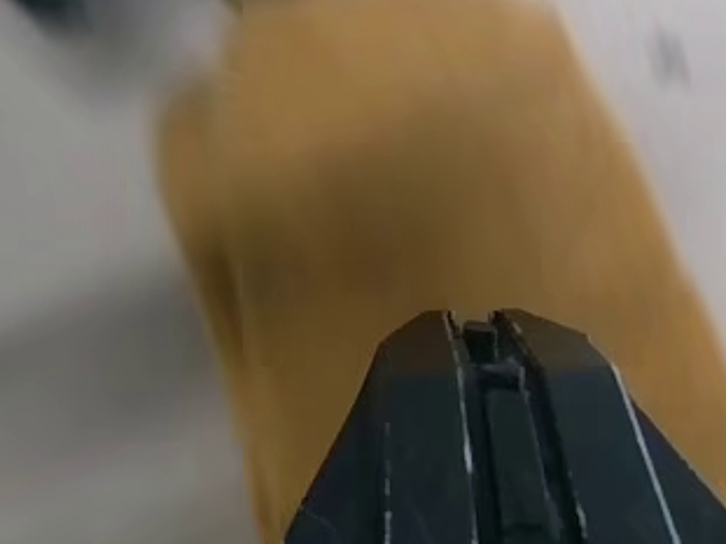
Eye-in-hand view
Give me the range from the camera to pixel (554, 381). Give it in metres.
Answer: 0.073 metres
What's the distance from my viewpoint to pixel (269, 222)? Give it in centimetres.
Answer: 12.6 centimetres
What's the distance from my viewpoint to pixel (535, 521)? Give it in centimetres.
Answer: 6.3 centimetres
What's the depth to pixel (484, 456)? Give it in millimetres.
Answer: 67 millimetres
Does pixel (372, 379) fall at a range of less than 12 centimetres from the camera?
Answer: yes
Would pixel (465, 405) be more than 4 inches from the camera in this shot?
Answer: no
